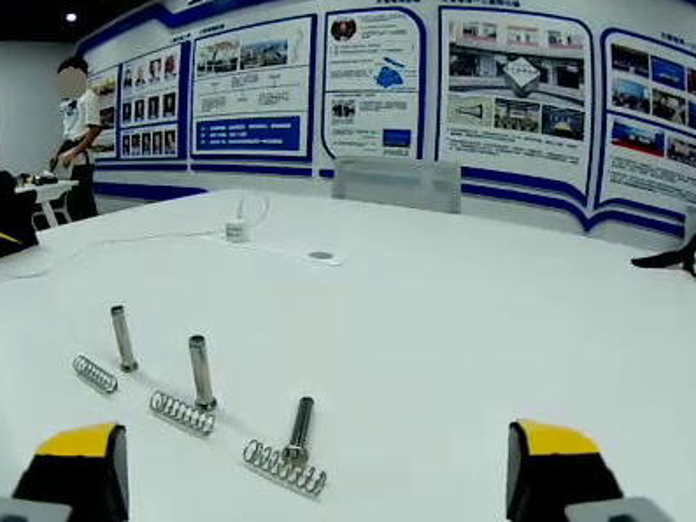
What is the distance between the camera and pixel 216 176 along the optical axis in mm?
2840

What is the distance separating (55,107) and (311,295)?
16.896 ft

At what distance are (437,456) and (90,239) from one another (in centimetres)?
74.6

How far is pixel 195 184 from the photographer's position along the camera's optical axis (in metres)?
2.96

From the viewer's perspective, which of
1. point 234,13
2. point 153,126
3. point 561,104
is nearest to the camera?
point 561,104

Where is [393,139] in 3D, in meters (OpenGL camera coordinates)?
(0.293, 0.759, -2.213)

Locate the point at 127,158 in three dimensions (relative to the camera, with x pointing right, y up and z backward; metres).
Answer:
(-2.295, 1.078, -3.256)

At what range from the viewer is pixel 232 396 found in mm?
259

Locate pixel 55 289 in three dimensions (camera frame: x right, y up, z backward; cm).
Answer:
(-40.3, -4.3, -39.3)

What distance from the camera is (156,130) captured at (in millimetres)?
2977

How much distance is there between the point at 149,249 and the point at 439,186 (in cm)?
92.5

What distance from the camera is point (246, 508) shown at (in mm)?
165

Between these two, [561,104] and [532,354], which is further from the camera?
[561,104]

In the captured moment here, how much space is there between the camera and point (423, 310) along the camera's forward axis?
1.403 feet

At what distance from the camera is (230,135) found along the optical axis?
8.769 feet

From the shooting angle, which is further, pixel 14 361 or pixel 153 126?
pixel 153 126

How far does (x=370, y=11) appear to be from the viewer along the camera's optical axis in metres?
2.00

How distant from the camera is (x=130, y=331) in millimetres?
328

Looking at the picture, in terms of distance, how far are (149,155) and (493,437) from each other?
12.110 ft

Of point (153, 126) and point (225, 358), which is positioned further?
point (153, 126)

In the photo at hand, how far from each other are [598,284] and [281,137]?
7.747 ft

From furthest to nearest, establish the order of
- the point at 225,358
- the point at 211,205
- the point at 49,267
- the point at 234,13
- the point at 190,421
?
the point at 234,13 > the point at 211,205 > the point at 49,267 > the point at 225,358 > the point at 190,421

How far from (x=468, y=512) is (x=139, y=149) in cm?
387.3
